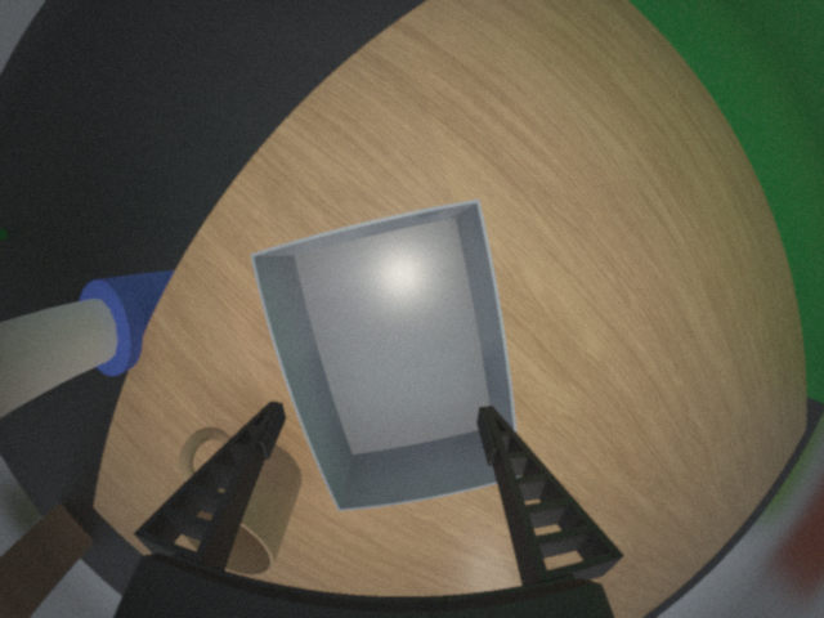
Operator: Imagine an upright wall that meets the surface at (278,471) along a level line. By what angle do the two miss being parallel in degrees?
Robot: 2
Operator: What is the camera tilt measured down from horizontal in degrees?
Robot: 81
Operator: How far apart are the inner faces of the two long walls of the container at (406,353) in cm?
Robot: 11.2
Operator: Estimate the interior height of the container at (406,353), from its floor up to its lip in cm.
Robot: 6.4
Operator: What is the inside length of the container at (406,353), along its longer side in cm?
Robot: 15.8
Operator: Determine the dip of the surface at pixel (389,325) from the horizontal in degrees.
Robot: 0
